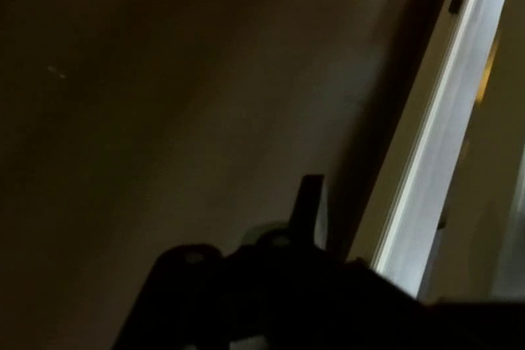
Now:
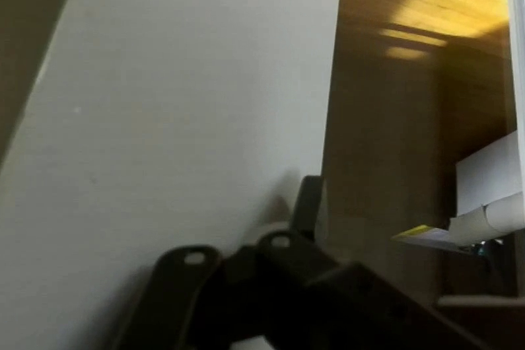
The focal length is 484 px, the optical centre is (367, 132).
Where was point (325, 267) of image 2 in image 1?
on the gripper
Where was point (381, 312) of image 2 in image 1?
on the gripper
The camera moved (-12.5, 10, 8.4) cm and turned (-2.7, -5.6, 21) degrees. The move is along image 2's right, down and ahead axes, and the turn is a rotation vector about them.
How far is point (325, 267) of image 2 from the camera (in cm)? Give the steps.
Same point in image 1: it moves with the camera, so can't triangulate
Depth ≈ 10.3 cm
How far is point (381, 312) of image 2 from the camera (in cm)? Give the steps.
Same point in image 1: it moves with the camera, so can't triangulate
Depth ≈ 8.5 cm
